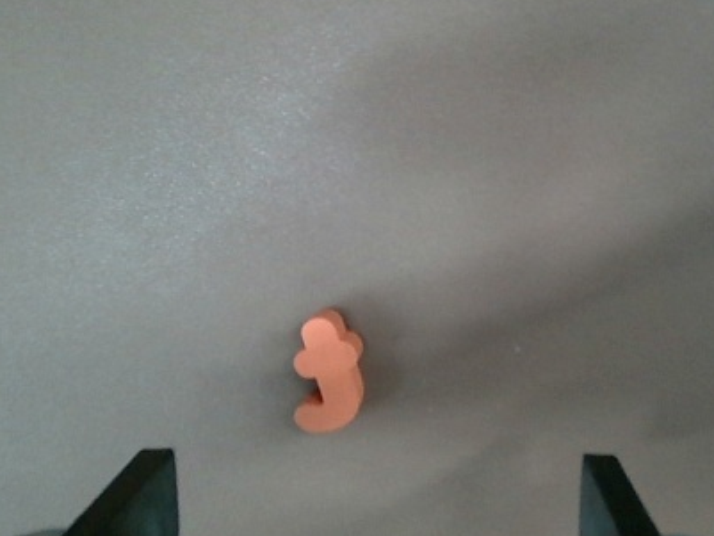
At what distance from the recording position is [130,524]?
0.136m

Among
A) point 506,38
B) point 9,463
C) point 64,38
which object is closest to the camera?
point 506,38

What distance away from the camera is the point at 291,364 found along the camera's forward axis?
0.192m

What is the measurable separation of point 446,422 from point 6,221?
0.433 ft

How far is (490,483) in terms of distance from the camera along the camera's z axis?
0.189 metres

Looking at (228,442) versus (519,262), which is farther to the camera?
(228,442)

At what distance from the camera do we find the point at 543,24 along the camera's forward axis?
0.514ft

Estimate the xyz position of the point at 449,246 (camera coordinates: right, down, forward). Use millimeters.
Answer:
(24, -6, 175)

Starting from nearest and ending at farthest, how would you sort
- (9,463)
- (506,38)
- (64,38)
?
(506,38)
(64,38)
(9,463)

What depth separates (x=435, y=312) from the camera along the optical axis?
18.0 centimetres

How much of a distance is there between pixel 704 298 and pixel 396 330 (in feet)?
0.258

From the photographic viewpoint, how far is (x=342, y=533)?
0.661 feet

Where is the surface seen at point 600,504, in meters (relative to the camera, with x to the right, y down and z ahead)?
(0.046, 0.045, 0.128)

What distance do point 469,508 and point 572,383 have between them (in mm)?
46

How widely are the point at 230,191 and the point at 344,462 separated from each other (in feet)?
0.263

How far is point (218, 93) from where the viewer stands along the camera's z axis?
17.7cm

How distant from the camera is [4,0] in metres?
0.183

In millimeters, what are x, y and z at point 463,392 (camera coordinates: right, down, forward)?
(29, 33, 184)

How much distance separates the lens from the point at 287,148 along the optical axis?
6.97 inches

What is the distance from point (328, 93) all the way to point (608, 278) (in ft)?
0.276

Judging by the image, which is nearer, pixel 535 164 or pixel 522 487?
pixel 535 164

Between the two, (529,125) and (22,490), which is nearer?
(529,125)
